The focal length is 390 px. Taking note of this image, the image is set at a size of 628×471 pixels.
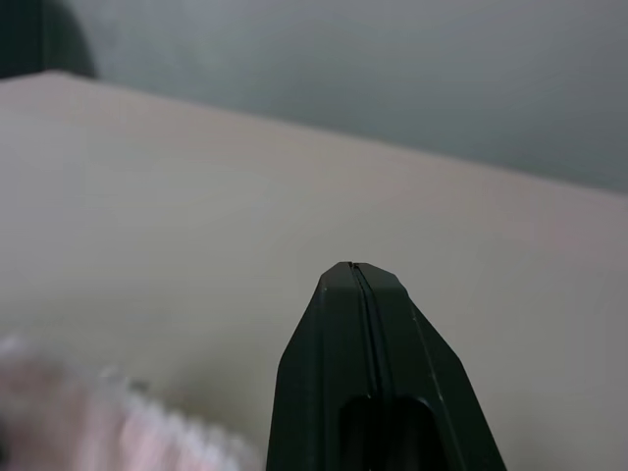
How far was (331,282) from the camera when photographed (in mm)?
78

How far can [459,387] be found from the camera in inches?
2.39

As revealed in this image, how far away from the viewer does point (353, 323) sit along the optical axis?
67mm

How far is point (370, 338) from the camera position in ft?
0.213

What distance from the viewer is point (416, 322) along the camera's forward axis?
6.9 cm

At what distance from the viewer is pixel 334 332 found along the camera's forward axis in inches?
2.57

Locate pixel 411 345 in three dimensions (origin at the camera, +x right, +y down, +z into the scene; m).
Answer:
(0.017, 0.019, 0.064)

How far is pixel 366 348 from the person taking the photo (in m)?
0.063

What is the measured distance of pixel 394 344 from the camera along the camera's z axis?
0.210 ft

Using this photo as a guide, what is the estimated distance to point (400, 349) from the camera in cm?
6.3
